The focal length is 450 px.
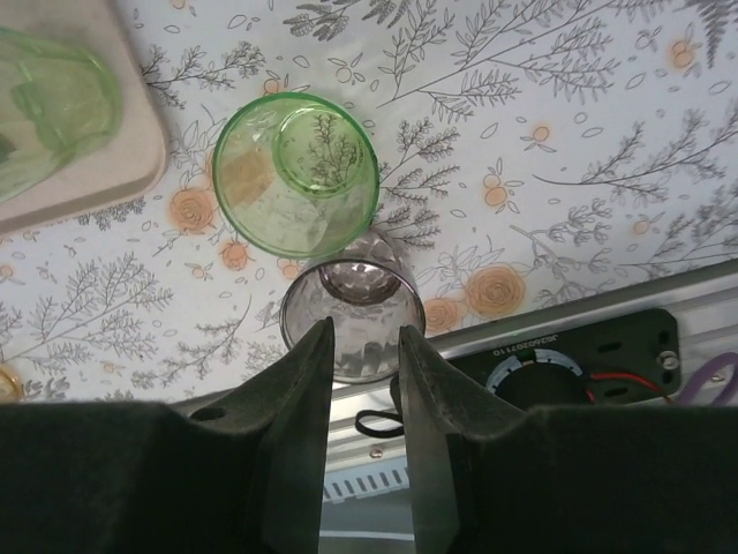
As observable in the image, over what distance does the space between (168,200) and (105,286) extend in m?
0.085

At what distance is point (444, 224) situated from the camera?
0.284 meters

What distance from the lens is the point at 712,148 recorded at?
0.258 meters

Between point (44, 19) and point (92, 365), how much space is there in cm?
23.4

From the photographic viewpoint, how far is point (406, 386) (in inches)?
4.38

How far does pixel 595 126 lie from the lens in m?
0.255

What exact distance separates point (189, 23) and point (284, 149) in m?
0.081

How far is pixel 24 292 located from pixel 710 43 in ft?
1.485

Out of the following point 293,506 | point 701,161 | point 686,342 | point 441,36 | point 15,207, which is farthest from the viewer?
point 686,342

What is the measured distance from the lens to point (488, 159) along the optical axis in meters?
0.266

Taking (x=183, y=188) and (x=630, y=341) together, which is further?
(x=630, y=341)

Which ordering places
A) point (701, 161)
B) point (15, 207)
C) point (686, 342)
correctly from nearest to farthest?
point (701, 161), point (15, 207), point (686, 342)

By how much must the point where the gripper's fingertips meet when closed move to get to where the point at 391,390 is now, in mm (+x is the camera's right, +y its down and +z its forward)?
(17, 67, 190)

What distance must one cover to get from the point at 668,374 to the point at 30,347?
466 mm

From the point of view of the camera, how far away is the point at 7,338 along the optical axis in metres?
0.337

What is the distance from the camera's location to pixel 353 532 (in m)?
0.414

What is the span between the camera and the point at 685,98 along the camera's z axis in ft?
0.810

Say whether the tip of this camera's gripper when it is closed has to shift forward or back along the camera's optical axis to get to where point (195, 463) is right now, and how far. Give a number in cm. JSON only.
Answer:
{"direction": "back", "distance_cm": 10.8}

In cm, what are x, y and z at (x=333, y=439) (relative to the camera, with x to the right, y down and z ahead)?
(-3.0, 13.3, 36.6)

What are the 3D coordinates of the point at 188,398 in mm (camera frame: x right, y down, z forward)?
(-144, 97, 355)

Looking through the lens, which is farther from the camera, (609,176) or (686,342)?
(686,342)

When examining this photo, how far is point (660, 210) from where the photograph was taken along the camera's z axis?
0.900 feet

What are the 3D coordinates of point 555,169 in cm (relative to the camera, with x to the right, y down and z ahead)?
(10.8, -6.3, 26.6)

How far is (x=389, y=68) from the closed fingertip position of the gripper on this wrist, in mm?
165

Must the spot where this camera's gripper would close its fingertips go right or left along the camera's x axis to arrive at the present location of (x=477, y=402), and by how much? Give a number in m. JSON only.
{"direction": "right", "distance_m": 0.021}

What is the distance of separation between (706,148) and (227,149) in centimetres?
26.3

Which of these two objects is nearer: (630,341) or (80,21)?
(80,21)
